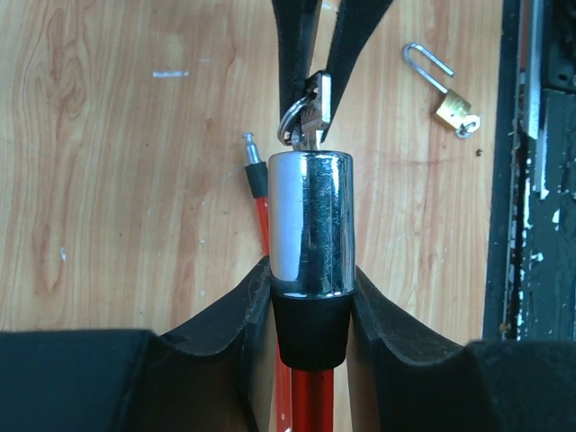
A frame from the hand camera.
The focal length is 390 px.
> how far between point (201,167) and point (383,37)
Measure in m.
0.20 m
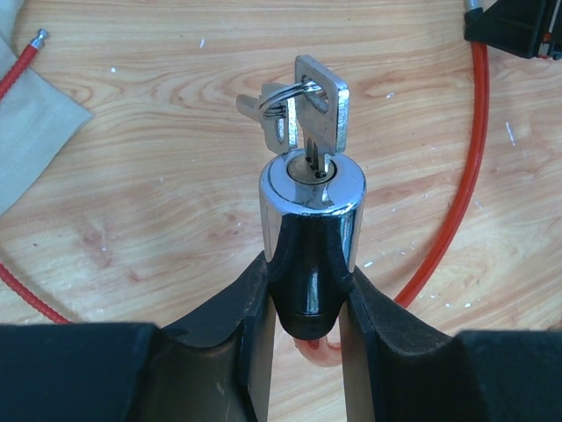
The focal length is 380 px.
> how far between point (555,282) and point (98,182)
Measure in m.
0.47 m
